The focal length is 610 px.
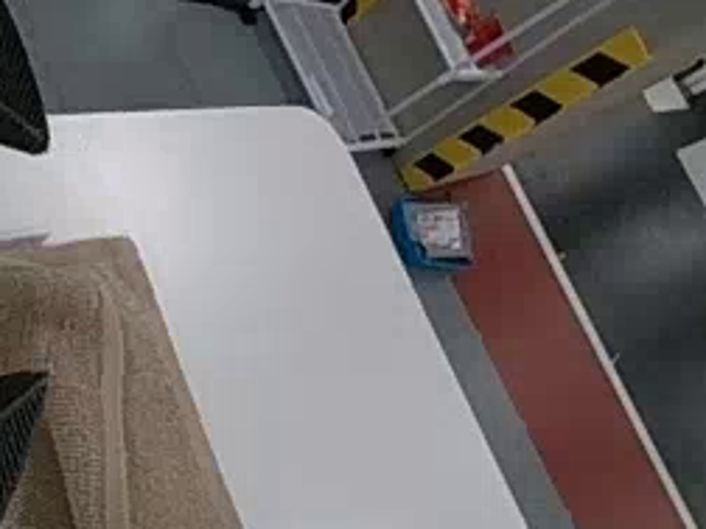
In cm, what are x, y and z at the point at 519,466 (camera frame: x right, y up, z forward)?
(52.0, -64.2, 201.6)

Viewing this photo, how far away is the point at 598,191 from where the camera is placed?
3.73 m

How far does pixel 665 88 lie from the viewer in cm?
676.2

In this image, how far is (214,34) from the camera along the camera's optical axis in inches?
67.71

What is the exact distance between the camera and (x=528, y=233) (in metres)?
2.77

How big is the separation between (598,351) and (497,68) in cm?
150.5

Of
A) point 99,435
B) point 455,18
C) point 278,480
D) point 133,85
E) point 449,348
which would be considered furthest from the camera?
point 449,348

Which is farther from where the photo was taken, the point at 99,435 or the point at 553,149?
the point at 553,149

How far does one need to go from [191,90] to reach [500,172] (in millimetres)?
1654

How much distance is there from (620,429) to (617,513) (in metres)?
0.40

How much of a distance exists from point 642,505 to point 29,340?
2785mm

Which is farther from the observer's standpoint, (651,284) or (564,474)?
(651,284)

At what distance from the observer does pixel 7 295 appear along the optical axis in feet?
0.72

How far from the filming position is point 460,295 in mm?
2159

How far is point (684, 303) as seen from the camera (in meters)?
4.07

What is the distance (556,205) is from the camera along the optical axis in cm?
315.2

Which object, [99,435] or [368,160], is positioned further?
[368,160]

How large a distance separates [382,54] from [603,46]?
68.2 centimetres

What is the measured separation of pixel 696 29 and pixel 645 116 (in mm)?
4200

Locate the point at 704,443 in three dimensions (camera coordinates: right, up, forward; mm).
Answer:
(1748, -904, 3307)

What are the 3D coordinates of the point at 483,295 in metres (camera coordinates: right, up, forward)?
(0.458, -0.111, 2.273)

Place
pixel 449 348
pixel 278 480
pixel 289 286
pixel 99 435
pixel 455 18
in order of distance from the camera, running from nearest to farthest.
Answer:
pixel 99 435, pixel 278 480, pixel 289 286, pixel 455 18, pixel 449 348

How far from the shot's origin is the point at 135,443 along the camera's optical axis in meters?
0.24
